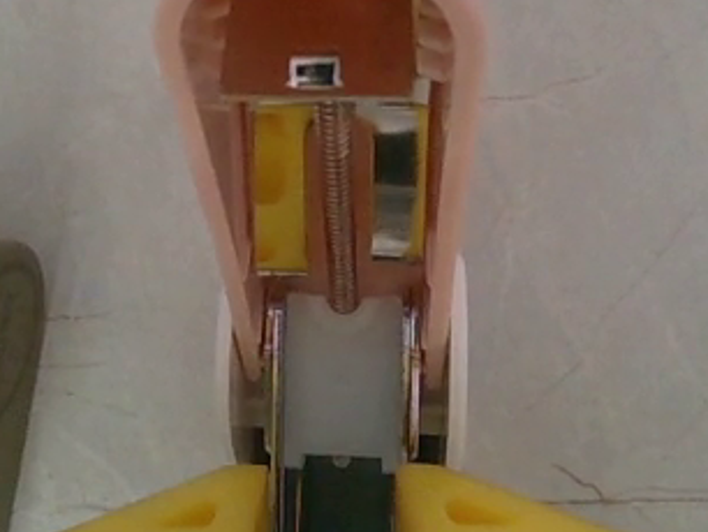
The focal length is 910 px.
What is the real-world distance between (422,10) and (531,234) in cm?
6.6

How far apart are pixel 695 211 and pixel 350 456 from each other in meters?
0.056

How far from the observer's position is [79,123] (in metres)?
0.123

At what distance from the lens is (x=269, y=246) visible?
88 mm

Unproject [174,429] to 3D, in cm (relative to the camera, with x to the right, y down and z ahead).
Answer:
(-2.4, 2.2, 12.4)

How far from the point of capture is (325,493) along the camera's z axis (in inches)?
4.02

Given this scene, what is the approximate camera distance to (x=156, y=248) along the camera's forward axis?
0.123 m

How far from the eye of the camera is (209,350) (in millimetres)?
124

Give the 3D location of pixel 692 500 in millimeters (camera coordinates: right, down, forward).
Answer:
(43, 30, 122)

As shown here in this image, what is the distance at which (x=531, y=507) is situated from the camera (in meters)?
0.081

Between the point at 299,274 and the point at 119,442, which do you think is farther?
the point at 119,442

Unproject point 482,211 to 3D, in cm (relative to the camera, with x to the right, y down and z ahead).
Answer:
(1.7, -0.7, 12.1)

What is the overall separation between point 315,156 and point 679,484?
74 mm

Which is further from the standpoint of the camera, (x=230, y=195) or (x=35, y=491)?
(x=35, y=491)

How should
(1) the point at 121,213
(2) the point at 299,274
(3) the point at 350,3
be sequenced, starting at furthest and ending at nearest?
(1) the point at 121,213 → (2) the point at 299,274 → (3) the point at 350,3

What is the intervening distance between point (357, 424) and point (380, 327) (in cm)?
1.1

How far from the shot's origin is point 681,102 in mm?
119

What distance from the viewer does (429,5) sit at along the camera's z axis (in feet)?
0.189

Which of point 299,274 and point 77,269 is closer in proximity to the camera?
point 299,274

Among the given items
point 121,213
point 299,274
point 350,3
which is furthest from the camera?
point 121,213

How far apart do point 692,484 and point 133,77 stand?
91mm

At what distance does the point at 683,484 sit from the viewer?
122 mm
